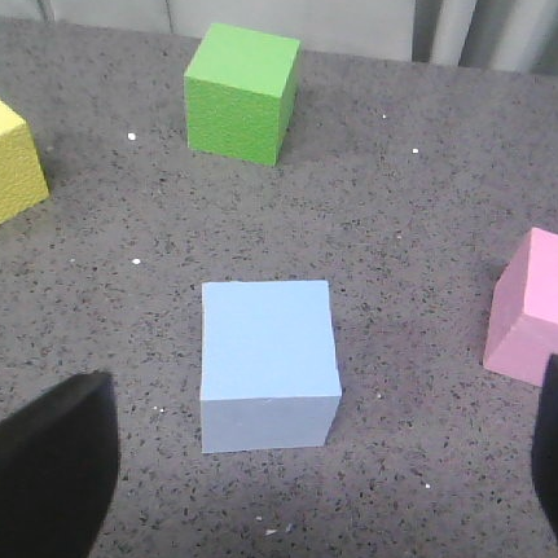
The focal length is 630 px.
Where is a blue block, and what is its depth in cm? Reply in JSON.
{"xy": [271, 392], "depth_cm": 26.6}
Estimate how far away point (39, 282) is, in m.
0.354
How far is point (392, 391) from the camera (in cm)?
34.1
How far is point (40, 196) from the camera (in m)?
0.385
